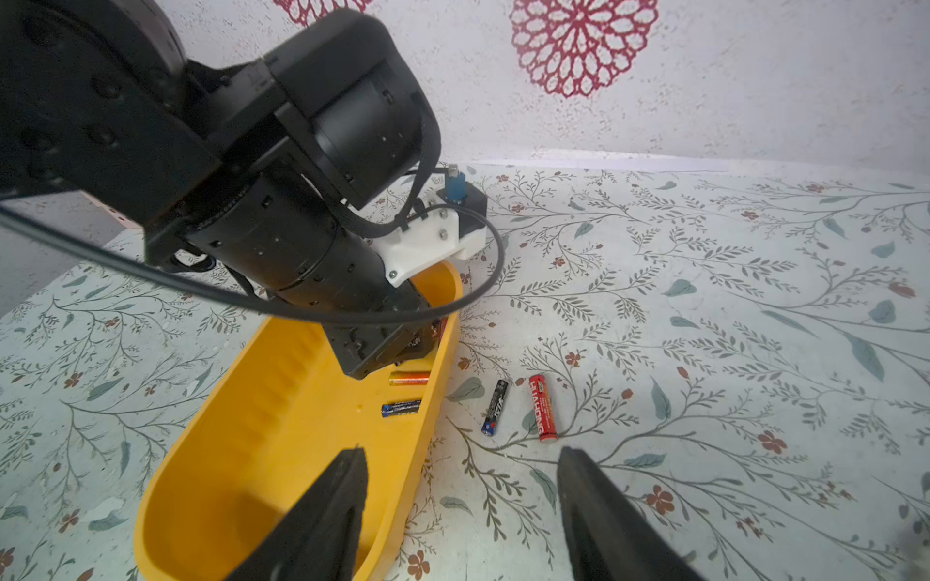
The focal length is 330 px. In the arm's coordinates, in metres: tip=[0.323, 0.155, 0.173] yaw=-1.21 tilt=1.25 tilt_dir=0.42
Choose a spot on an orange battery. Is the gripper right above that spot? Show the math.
Orange battery: at (402, 378)
Going straight down, the gripper lands at: (504, 558)
Offset right in the image ≈ -0.081 m
Offset up in the image ≈ 0.117 m
Image right, in the arm's axes = (cos(yaw), sin(yaw)) = (cos(-1.21), sin(-1.21)) = (0.353, -0.936)
Image up, in the arm's axes = (-sin(yaw), cos(yaw)) = (0.936, 0.353)
Move = offset right × image right + offset up × image up = -0.081 × (0.353, -0.936) + 0.117 × (0.936, 0.353) = (0.081, 0.117) m
Goal = tip + move = (0.323, 0.155) + (0.081, 0.117) = (0.404, 0.272) m
Length of the move = √(0.081² + 0.117²) = 0.142 m
Lined up (within 0.02 m)? 0.142 ≥ 0.02, so no
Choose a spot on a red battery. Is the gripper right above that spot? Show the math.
Red battery: at (547, 430)
Going straight down, the gripper lands at: (504, 558)
Offset right in the image ≈ 0.037 m
Offset up in the image ≈ 0.068 m
Image right, in the arm's axes = (cos(yaw), sin(yaw)) = (cos(-1.21), sin(-1.21)) = (0.353, -0.936)
Image up, in the arm's axes = (-sin(yaw), cos(yaw)) = (0.936, 0.353)
Move = offset right × image right + offset up × image up = 0.037 × (0.353, -0.936) + 0.068 × (0.936, 0.353) = (0.077, -0.011) m
Goal = tip + move = (0.323, 0.155) + (0.077, -0.011) = (0.400, 0.144) m
Length of the move = √(0.077² + (-0.011)²) = 0.078 m
Lined up (within 0.02 m)? 0.078 ≥ 0.02, so no
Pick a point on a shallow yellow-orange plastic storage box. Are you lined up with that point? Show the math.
Shallow yellow-orange plastic storage box: at (286, 412)
Going straight down, the gripper lands at: (504, 558)
Offset right in the image ≈ -0.185 m
Offset up in the image ≈ 0.096 m
Image right, in the arm's axes = (cos(yaw), sin(yaw)) = (cos(-1.21), sin(-1.21)) = (0.353, -0.936)
Image up, in the arm's axes = (-sin(yaw), cos(yaw)) = (0.936, 0.353)
Move = offset right × image right + offset up × image up = -0.185 × (0.353, -0.936) + 0.096 × (0.936, 0.353) = (0.025, 0.207) m
Goal = tip + move = (0.323, 0.155) + (0.025, 0.207) = (0.348, 0.362) m
Length of the move = √(0.025² + 0.207²) = 0.209 m
Lined up (within 0.02 m)? 0.209 ≥ 0.02, so no
